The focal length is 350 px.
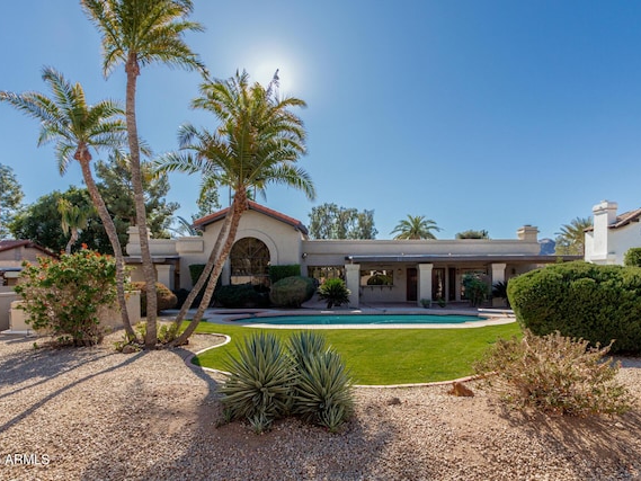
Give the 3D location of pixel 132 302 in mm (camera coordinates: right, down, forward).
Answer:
(-8098, 2678, 15282)

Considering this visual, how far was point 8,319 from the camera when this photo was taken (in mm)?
14936

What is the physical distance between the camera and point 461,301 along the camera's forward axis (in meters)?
27.1

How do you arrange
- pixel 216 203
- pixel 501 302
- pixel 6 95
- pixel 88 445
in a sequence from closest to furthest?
pixel 88 445, pixel 6 95, pixel 501 302, pixel 216 203

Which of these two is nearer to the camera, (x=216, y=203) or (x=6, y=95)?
(x=6, y=95)

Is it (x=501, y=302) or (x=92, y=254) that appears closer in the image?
(x=92, y=254)

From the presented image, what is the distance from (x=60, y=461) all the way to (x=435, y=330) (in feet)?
37.6

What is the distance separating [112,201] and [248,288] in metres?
23.1

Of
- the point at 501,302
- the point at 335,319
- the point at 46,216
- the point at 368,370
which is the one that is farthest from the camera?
the point at 46,216

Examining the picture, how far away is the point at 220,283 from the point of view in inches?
980

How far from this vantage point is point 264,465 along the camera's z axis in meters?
4.20

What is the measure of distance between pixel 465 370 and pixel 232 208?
8.07 meters

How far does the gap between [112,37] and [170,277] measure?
17.4m

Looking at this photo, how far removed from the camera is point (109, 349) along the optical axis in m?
10.4

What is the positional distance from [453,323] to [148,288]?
40.3 feet

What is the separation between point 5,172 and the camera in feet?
165

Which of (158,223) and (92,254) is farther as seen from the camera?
(158,223)

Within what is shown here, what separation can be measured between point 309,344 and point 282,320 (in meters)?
13.4

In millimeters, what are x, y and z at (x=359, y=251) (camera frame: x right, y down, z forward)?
(3077, 882, 26939)

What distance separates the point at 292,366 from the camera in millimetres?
5314

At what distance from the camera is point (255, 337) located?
216 inches

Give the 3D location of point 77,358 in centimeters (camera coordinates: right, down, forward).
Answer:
(-640, 312, 938)

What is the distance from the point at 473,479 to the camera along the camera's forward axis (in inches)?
156
